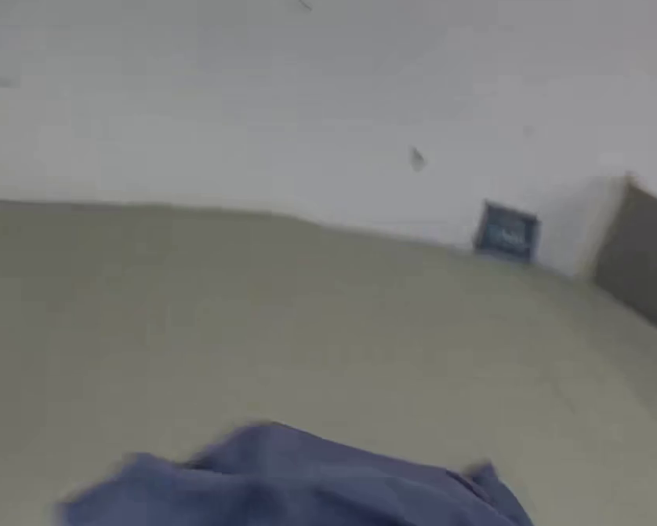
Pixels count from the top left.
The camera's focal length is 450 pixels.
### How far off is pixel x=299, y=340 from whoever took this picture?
53.5 cm.

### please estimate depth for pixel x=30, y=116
85.4 cm.

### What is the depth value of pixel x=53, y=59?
81.8 cm.

